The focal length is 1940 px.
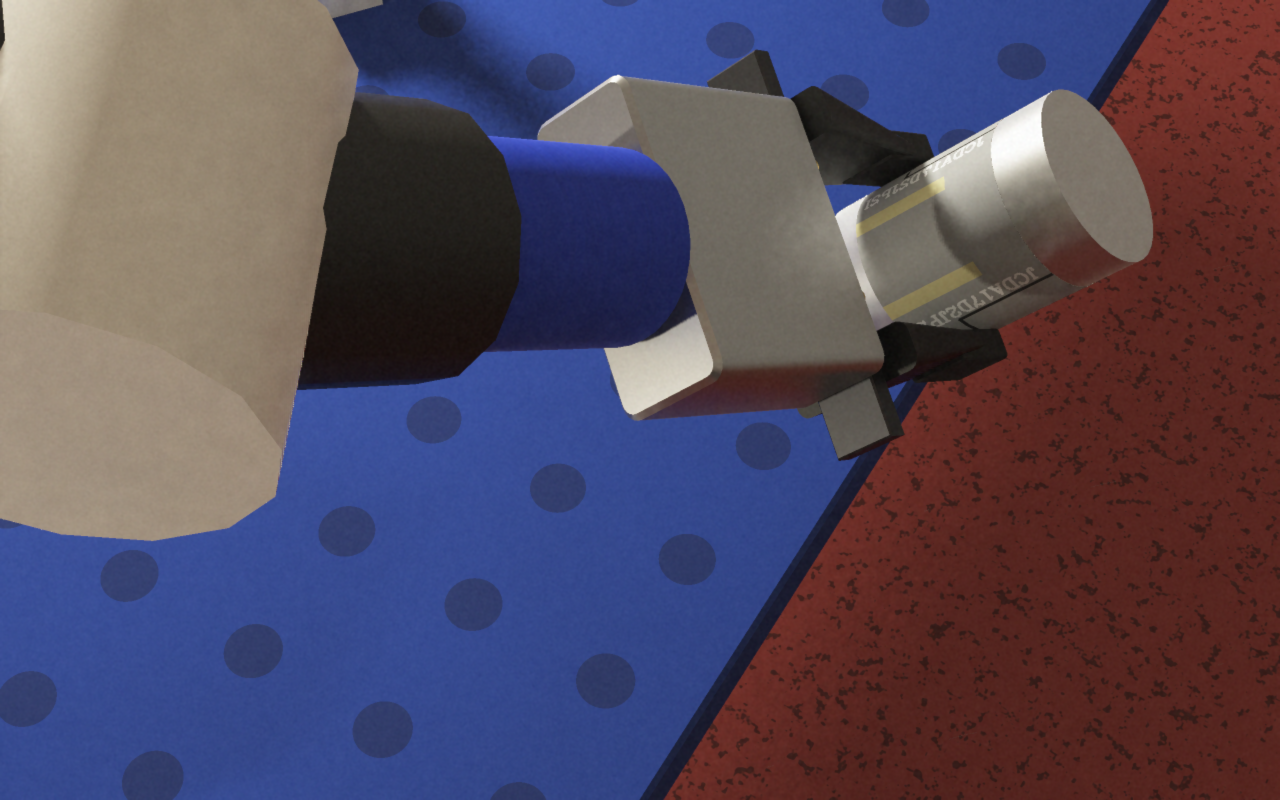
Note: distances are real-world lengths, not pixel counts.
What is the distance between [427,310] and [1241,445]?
1.44 m

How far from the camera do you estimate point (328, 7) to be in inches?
31.15

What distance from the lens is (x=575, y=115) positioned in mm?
426

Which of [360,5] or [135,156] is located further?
[360,5]

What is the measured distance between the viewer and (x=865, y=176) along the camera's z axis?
51.0 cm

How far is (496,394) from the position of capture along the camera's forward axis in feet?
2.31

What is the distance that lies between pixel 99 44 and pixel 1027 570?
4.558 feet

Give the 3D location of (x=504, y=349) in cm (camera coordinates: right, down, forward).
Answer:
(-2.7, -1.0, 38.5)

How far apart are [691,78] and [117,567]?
0.30 metres

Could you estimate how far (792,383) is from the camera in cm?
43.2

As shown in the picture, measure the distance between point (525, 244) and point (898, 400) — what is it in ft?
1.18

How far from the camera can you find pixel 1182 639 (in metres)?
1.58

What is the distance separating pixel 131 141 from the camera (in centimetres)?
28.9

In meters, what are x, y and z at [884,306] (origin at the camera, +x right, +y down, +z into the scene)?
(0.064, -0.024, 0.504)

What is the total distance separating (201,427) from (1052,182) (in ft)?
0.81

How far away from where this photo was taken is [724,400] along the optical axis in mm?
427

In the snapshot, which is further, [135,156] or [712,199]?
[712,199]

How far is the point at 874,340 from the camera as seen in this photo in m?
0.45

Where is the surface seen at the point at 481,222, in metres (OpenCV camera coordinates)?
(-0.028, -0.032, 0.348)

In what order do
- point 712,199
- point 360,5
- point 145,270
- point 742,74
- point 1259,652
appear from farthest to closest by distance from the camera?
point 1259,652, point 360,5, point 742,74, point 712,199, point 145,270

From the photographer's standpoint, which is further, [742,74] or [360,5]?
[360,5]

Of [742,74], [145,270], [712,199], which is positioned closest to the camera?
[145,270]

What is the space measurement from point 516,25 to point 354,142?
0.48 m
